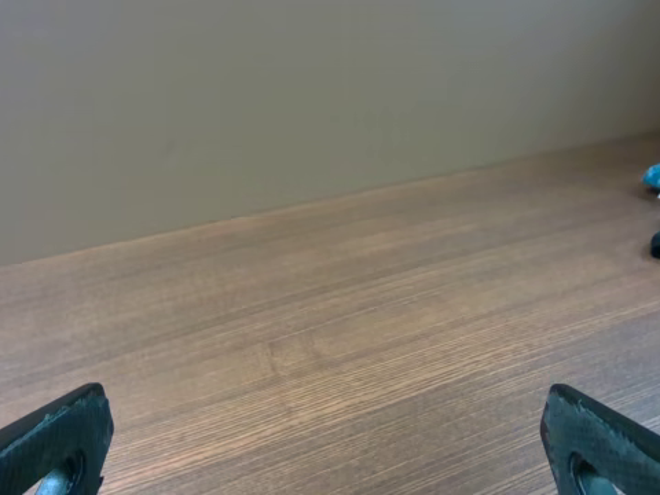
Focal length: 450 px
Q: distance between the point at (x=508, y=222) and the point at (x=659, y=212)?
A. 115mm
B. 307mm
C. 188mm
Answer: C. 188mm
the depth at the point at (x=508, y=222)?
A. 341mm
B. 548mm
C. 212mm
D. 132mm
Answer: B. 548mm
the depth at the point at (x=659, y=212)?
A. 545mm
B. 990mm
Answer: A. 545mm
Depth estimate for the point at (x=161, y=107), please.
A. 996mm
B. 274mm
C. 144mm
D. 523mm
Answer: D. 523mm
